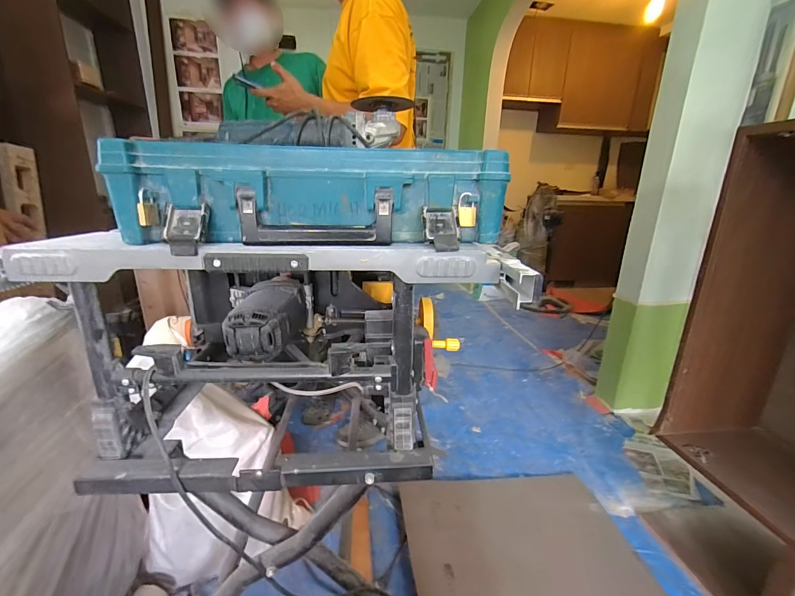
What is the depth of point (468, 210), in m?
0.45
